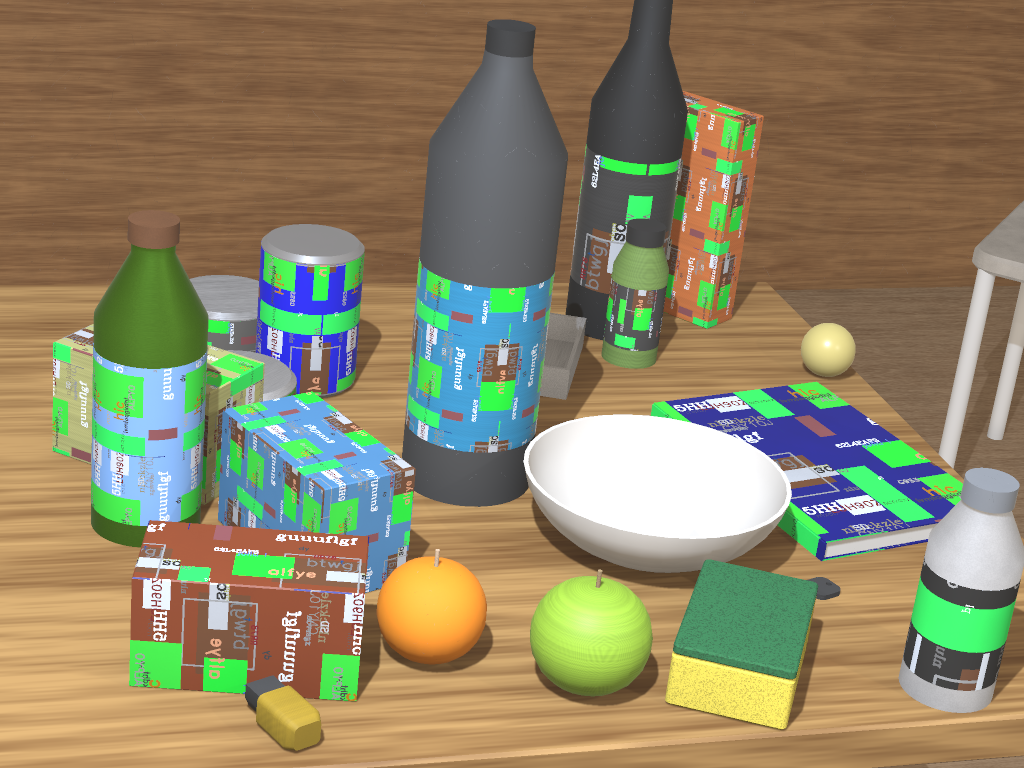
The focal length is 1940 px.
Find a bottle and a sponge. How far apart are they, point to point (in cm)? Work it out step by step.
Bottle: pixel (965, 597), depth ≈ 107.8 cm
Sponge: pixel (742, 644), depth ≈ 107.6 cm
Difference across the image ≈ 12.7 cm
Depth difference = 107.8 − 107.6 = 0.2 cm
Total distance = √(difference across the image² + depth difference²) = √(12.7² + 0.2²) = 12.7 cm
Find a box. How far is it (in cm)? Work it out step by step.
Position in the image: (247, 609)
Edge pixels: (131, 602), (362, 619)
Span in the image = √((362 − 131)² + (619 − 602)²) = 232 px
Physical span ≈ 12.2 cm
Depth = focal length × physical span ÷ span in the image = 1940 × 12.2 ÷ 232 = 102.0 cm
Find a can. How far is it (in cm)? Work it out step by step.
Position in the image: (311, 304)
Edge pixels: (258, 306), (359, 314)
Span in the image = √((359 − 258)² + (314 − 306)²) = 101 px
Physical span ≈ 7.2 cm
Depth = focal length × physical span ÷ span in the image = 1940 × 7.2 ÷ 101 = 138.3 cm
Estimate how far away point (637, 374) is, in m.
1.50
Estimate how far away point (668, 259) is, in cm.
161.1
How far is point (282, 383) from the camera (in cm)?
133.9
